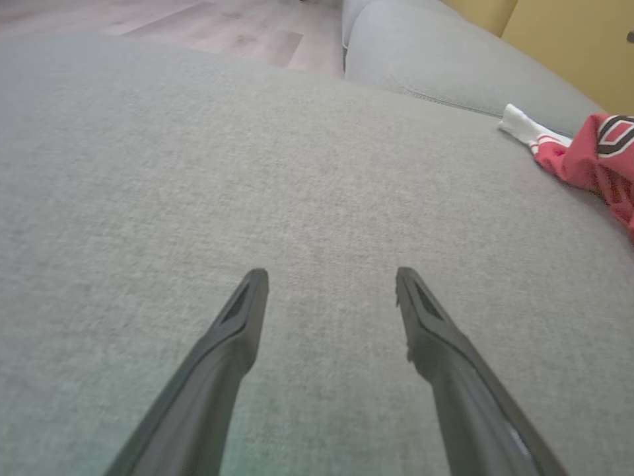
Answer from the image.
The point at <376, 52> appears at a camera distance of 74.8 cm.
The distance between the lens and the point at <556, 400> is 12.3 cm.
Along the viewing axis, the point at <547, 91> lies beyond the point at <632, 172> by 42.1 cm.
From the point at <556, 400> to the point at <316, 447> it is 10.1 cm.
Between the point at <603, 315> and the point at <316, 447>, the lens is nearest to the point at <316, 447>.
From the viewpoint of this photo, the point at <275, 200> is 17.4 cm away.
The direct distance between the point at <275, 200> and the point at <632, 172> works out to 23.3 cm.
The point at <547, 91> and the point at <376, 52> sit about 37.0 cm from each other.
